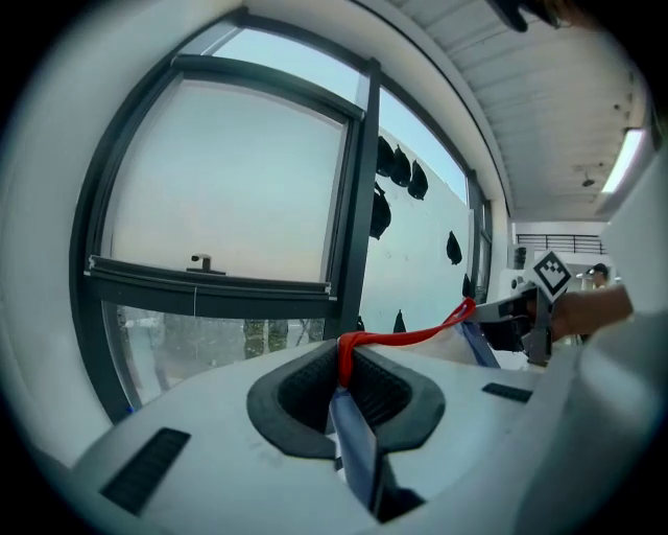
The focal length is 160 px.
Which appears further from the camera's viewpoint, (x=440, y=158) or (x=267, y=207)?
(x=440, y=158)

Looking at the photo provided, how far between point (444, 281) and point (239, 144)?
1473 mm

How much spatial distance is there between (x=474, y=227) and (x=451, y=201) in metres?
0.617

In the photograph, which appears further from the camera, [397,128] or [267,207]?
[397,128]

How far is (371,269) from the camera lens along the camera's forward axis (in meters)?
0.714

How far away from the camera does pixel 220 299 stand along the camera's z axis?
37.0 cm

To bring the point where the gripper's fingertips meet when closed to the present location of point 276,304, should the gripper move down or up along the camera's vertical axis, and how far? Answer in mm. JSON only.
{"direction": "down", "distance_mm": 64}

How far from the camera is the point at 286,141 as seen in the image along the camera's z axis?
1.515 ft

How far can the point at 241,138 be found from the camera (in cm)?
38.6

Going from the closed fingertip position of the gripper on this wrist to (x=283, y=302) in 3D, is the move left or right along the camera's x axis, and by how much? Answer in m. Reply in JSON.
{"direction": "left", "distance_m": 0.174}

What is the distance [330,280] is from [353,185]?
354mm

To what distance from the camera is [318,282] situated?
0.509 metres

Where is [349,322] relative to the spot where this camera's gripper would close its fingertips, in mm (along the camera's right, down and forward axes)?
(32, 149, 433)

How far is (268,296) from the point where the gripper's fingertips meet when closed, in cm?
38.5

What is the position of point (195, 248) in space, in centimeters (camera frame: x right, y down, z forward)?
(-40.4, -5.0, 35.8)

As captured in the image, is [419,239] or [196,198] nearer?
[196,198]

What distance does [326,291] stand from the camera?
52.1 centimetres

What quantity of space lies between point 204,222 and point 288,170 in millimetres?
313

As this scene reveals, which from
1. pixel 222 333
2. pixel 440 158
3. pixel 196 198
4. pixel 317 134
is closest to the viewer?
pixel 196 198

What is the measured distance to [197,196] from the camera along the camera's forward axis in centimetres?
34.7

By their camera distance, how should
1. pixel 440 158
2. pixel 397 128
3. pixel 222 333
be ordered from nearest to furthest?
pixel 222 333 → pixel 397 128 → pixel 440 158

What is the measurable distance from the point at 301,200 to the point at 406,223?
1.976ft

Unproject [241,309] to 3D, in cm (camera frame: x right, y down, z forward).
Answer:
(-27.5, 12.6, 40.2)

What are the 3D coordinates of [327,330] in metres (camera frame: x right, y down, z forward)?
(-0.039, 0.240, 0.556)

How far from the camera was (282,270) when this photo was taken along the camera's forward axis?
490mm

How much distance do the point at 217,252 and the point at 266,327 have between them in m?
0.287

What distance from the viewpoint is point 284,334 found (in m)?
0.520
